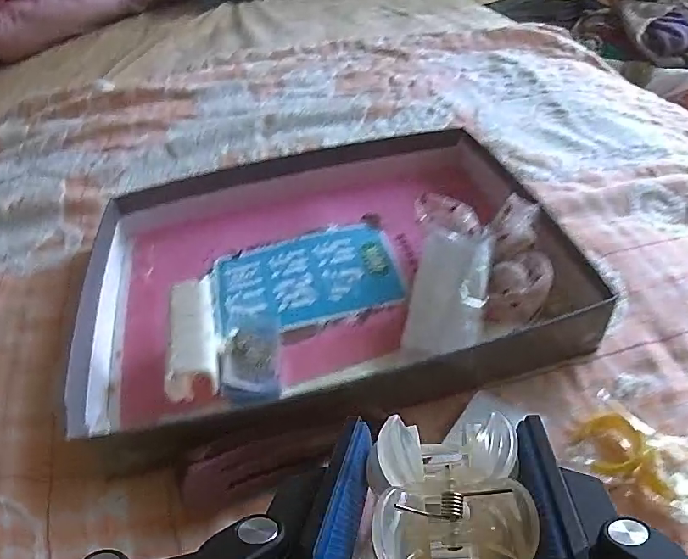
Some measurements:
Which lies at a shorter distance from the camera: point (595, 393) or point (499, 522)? point (499, 522)
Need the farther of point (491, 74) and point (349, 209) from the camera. point (491, 74)
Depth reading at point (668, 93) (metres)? 1.220
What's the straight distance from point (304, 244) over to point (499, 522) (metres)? 0.295
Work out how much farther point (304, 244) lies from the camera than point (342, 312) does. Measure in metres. 0.050
